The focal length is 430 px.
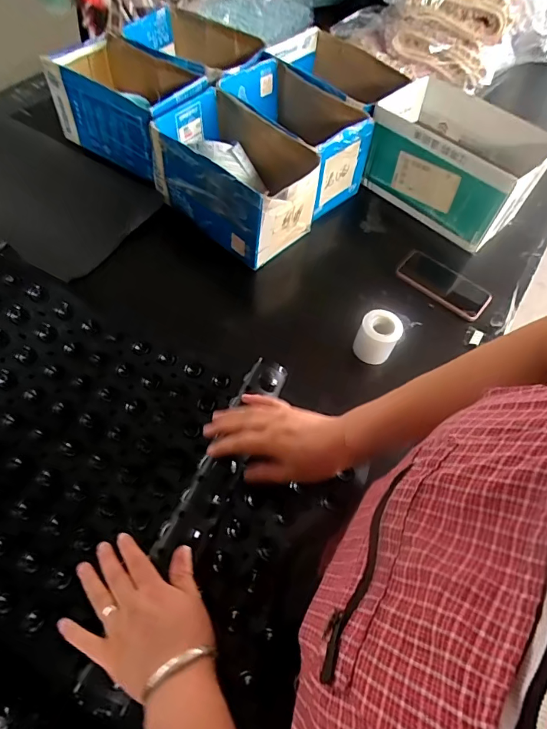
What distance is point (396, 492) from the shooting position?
0.903 ft

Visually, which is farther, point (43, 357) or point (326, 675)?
point (43, 357)

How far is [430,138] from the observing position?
30.13 inches

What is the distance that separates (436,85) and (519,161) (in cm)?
23.2

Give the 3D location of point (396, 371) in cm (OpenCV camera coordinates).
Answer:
(19.5, 1.1, 67.8)

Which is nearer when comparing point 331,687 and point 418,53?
point 331,687

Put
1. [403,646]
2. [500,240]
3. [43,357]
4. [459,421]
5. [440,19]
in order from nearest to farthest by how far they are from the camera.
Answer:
[403,646] < [459,421] < [43,357] < [500,240] < [440,19]

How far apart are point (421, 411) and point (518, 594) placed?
0.248m

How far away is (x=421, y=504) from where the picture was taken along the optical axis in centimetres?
25.7

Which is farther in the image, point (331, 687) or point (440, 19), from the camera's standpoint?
point (440, 19)

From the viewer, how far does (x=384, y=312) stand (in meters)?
0.658

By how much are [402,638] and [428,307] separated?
24.87 inches

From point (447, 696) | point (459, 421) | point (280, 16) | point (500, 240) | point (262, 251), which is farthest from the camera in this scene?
point (280, 16)

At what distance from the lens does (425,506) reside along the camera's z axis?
10.05 inches

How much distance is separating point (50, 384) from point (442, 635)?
55.7 cm

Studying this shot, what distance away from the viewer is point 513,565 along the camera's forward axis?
0.678 feet

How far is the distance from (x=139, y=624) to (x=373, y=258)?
0.701m

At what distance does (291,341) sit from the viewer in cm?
75.2

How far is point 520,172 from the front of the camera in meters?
0.865

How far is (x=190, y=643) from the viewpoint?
380 mm

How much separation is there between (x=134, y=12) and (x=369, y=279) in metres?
1.203

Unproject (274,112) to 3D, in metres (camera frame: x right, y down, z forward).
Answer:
(0.003, -0.559, 0.946)

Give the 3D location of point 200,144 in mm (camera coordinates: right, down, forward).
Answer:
(-135, -406, 786)
